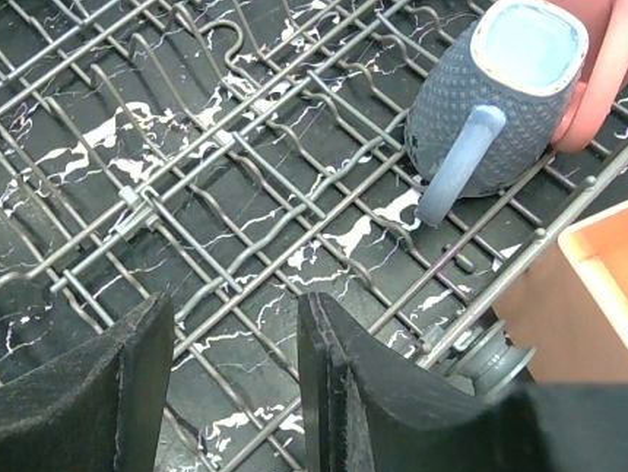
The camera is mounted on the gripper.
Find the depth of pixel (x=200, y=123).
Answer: I'd estimate 0.33 meters.
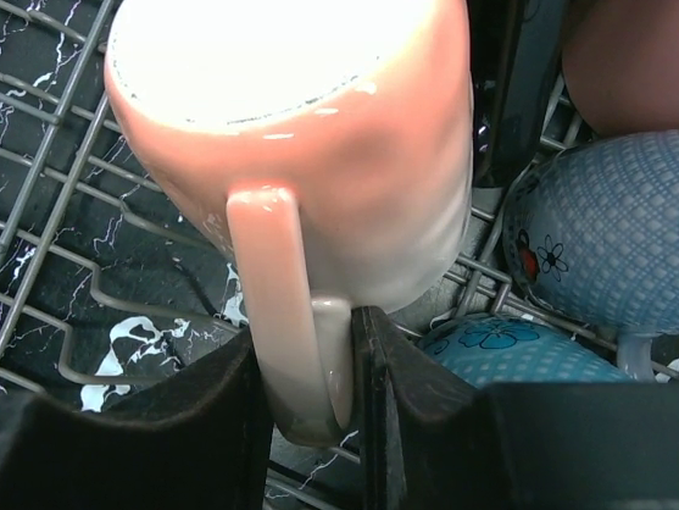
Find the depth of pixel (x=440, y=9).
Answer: I'd estimate 0.09 meters.
